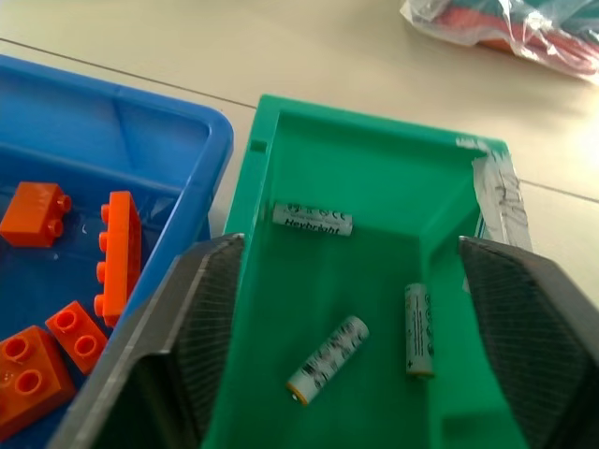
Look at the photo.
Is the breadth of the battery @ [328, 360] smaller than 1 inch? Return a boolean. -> True
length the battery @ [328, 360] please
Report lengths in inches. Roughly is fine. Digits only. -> 2
